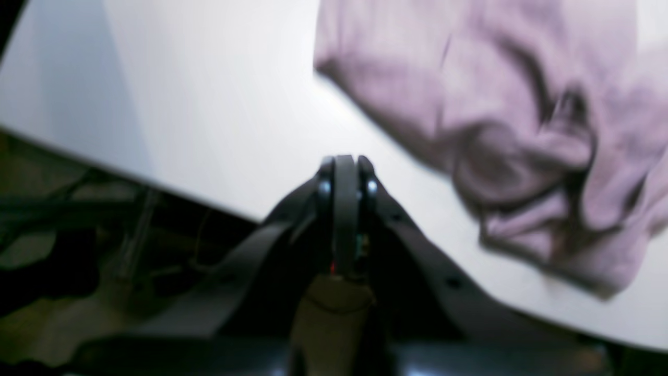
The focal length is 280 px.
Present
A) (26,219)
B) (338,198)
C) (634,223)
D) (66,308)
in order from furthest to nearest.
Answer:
(66,308)
(26,219)
(634,223)
(338,198)

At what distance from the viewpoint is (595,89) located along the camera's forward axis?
232mm

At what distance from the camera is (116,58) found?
23.3cm

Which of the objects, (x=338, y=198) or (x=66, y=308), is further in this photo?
(x=66, y=308)

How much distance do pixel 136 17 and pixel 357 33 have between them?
0.186m

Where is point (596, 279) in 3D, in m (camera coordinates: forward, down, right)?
(0.216, 0.069, 0.199)

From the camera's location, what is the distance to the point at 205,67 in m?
0.234

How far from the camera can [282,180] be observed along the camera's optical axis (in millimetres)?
230

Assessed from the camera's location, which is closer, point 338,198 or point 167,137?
point 338,198

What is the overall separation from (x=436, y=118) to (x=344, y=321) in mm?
910

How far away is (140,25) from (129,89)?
55 millimetres

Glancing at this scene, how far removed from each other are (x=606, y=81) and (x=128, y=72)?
1.315 ft

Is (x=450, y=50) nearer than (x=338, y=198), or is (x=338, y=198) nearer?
(x=338, y=198)

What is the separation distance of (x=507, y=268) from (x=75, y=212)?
880 mm

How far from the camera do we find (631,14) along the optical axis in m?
0.239

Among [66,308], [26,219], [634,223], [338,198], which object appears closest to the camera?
[338,198]

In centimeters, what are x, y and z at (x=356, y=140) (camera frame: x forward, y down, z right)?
(23.2, -4.2, 1.4)

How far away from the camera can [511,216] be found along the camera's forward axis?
217mm

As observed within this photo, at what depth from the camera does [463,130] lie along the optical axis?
0.645ft

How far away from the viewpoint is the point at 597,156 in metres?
0.195

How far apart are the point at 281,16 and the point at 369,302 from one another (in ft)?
2.999

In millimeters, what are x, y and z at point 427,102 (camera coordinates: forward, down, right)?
(202, -63, 63)

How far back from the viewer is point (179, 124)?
23.1 centimetres
